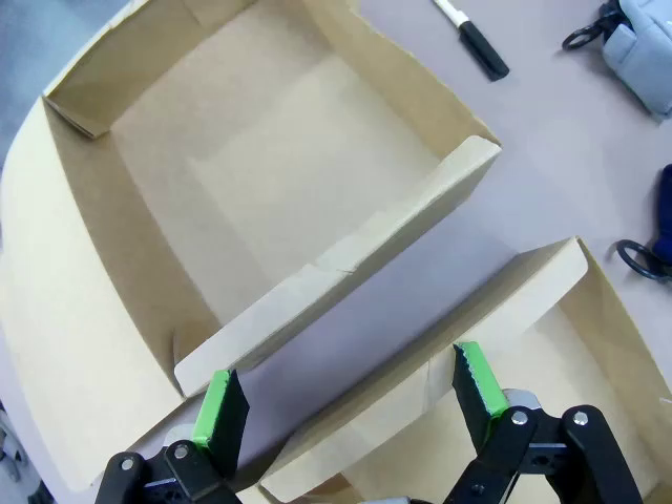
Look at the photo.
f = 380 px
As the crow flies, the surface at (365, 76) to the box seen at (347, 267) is 15.7 cm.
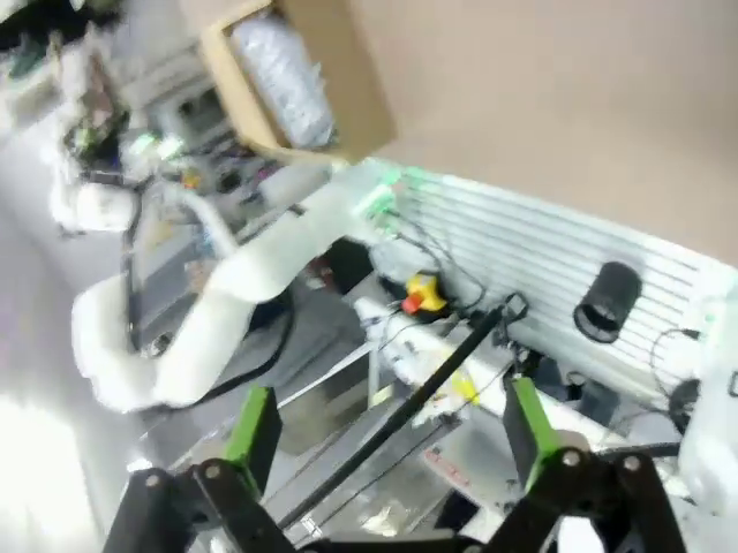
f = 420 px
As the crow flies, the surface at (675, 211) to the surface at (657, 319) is 31.8 cm.
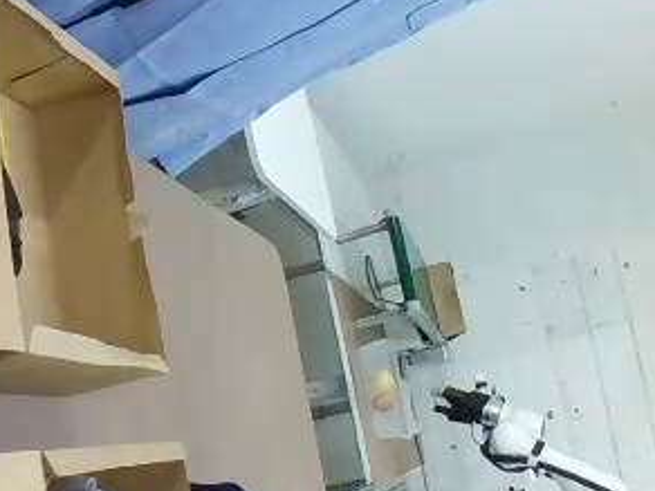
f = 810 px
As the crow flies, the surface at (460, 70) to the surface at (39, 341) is 326.0 cm.
